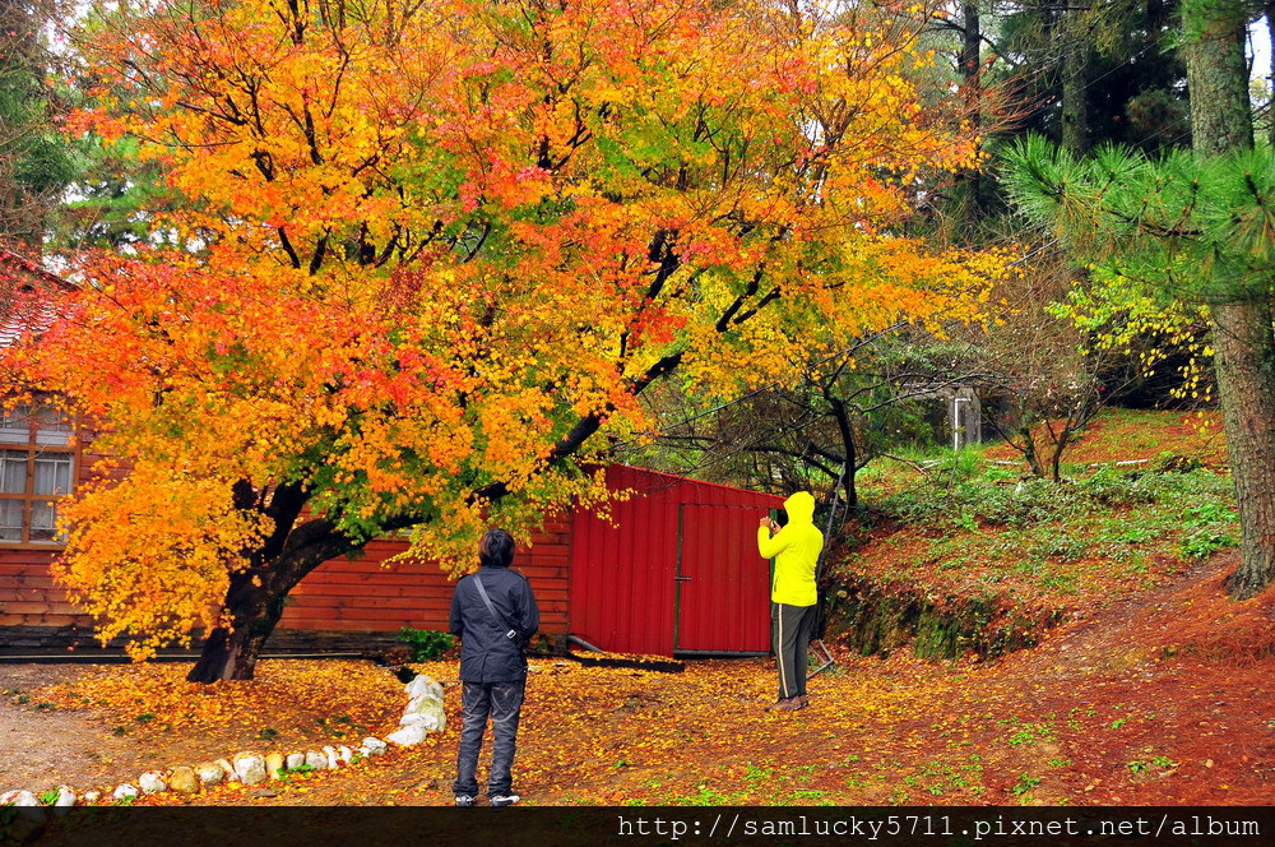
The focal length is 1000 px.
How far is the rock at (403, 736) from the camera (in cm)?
853.9
